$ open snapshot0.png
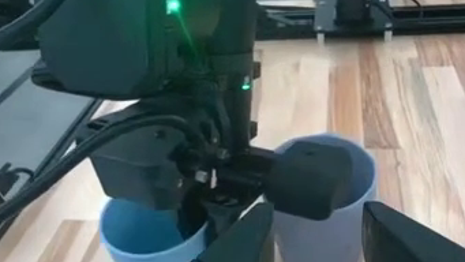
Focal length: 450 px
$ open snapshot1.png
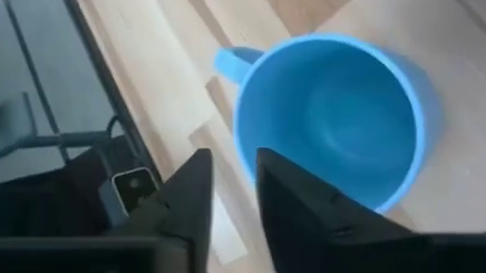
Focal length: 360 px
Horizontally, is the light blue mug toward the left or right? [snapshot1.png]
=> right
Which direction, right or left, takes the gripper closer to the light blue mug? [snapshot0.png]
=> left
